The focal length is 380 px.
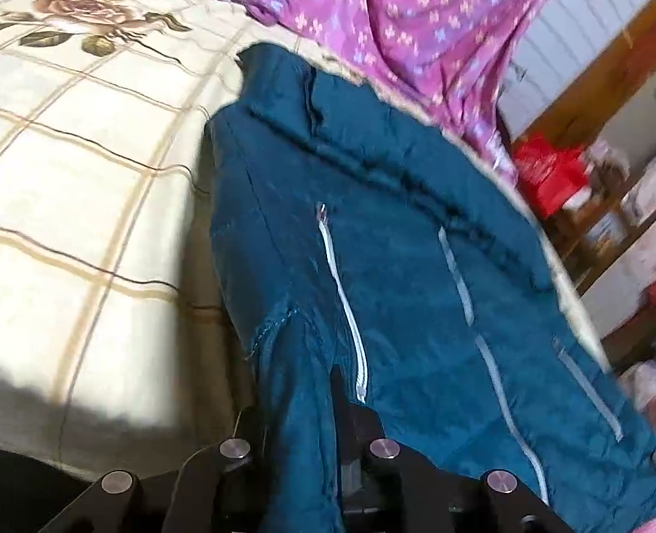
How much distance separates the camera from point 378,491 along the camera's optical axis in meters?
0.072

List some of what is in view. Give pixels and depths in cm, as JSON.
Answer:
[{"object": "teal jacket", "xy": [403, 277], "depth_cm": 29.7}]

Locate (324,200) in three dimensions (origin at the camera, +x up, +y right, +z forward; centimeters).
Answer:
(5.3, -0.2, 30.3)

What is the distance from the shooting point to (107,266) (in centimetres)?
18.0

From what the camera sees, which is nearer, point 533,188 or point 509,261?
point 509,261

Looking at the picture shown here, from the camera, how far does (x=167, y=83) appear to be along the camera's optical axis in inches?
12.87

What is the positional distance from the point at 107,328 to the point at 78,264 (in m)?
0.041

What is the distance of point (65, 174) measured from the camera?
0.197 m

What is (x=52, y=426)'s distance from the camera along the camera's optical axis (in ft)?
0.385

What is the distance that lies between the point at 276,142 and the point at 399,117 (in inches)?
7.37

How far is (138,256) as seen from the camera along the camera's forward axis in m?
0.196

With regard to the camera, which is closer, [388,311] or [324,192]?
[388,311]

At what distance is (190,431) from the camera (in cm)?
15.5

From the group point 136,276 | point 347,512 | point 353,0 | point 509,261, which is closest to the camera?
point 347,512

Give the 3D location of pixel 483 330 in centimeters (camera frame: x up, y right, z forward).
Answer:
(-5.6, 14.2, 32.3)

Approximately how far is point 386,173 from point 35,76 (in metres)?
0.354

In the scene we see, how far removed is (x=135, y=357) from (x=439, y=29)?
1.297 metres

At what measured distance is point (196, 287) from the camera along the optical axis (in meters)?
0.208
